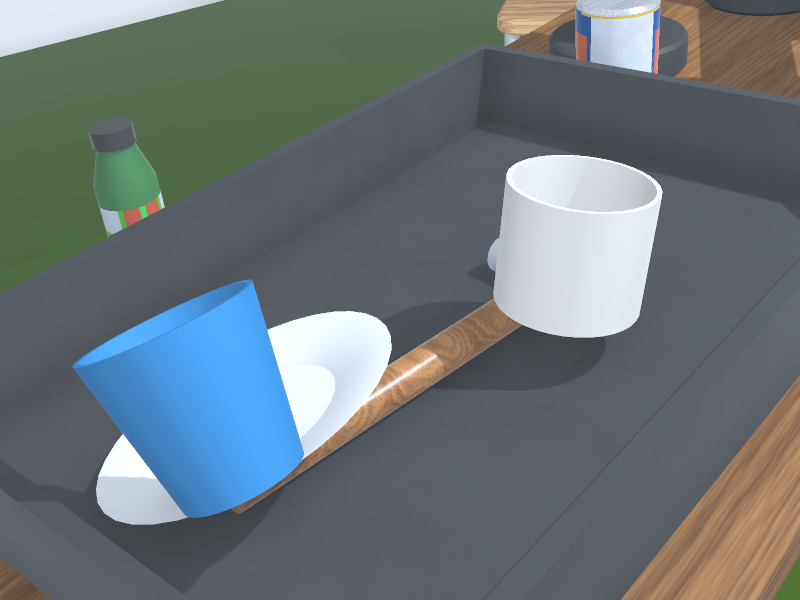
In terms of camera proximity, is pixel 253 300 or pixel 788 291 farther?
pixel 788 291

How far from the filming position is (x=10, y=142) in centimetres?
273.2

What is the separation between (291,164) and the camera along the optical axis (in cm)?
77.1

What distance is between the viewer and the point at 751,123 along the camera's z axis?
776mm

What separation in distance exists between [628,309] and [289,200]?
0.30 m

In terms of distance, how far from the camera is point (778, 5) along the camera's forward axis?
44.20 inches

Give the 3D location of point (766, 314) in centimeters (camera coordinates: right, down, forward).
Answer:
(19.3, 0.8, 52.8)

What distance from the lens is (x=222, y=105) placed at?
2.81m

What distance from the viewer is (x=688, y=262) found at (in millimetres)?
711

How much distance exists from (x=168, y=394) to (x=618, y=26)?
1.940 feet

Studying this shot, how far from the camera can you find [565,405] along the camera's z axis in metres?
0.59

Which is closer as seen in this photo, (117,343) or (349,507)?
(117,343)

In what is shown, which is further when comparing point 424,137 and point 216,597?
point 424,137

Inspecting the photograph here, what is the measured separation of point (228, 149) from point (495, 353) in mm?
2012

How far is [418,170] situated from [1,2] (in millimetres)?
2917

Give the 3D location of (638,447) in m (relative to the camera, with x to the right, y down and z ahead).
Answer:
(0.108, 0.067, 0.452)

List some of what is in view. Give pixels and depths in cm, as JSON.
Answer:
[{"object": "cup", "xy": [200, 399], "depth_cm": 43.4}]

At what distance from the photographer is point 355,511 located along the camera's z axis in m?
0.54
